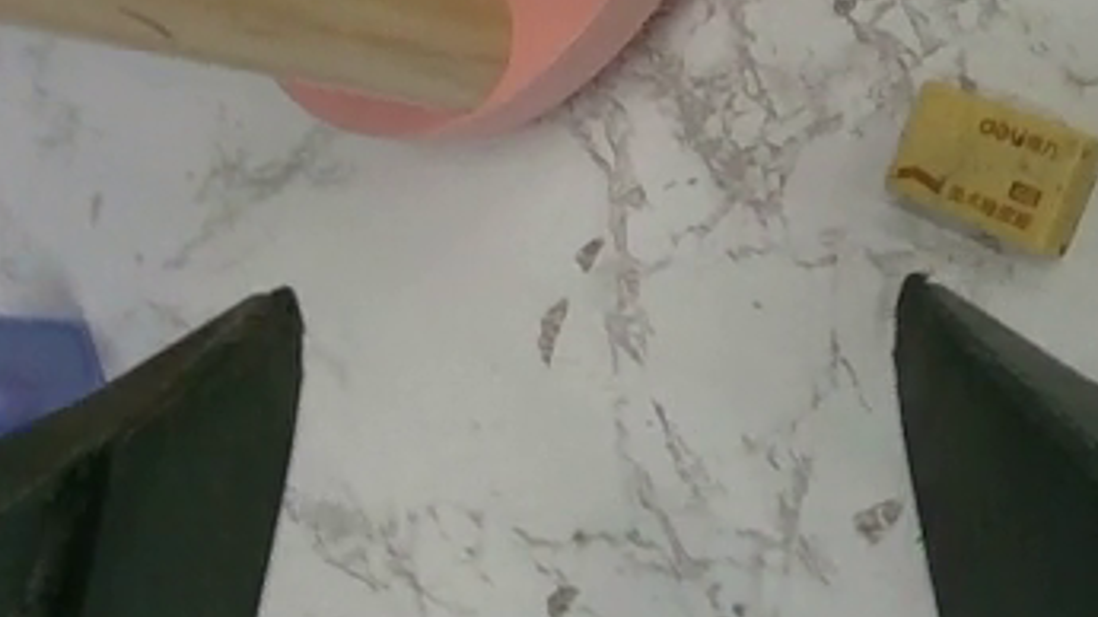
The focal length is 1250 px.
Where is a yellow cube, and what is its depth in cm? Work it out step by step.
Location: (1007, 170)
Opposite edges: (906, 134), (1087, 203)
Size in the image = sqrt((1087 - 906)^2 + (203 - 134)^2) = 194 px
True size ≈ 3.3 cm
Distance = focal length * true size / size in the image = 1250 * 3.3 / 194 = 21.3 cm
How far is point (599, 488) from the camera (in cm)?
28.0
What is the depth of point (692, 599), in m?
0.261
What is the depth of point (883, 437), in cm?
23.6
